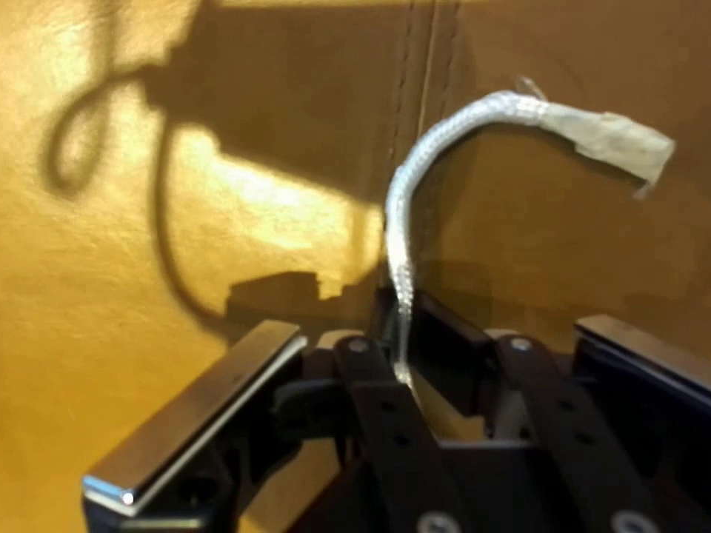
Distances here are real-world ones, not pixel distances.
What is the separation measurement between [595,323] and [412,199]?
57 millimetres

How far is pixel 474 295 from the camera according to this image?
6.30 inches

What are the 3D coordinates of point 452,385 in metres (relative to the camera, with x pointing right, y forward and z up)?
(0.023, 0.135, -0.029)

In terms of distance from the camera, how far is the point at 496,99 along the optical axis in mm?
146

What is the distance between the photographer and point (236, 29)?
0.489ft

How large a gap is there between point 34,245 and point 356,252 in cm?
10.1

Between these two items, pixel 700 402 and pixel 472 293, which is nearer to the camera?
pixel 700 402

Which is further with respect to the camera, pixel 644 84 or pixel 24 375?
pixel 24 375

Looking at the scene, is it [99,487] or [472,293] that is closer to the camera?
[99,487]

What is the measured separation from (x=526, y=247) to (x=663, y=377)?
2.10 inches

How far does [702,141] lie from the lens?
14.8cm

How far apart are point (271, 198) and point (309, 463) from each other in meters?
0.07

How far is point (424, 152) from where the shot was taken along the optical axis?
0.487ft

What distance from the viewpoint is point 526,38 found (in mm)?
146

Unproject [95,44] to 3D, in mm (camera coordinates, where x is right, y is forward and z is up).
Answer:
(-75, 151, 64)

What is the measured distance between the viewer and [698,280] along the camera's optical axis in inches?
6.05

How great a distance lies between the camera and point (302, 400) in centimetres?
11.1
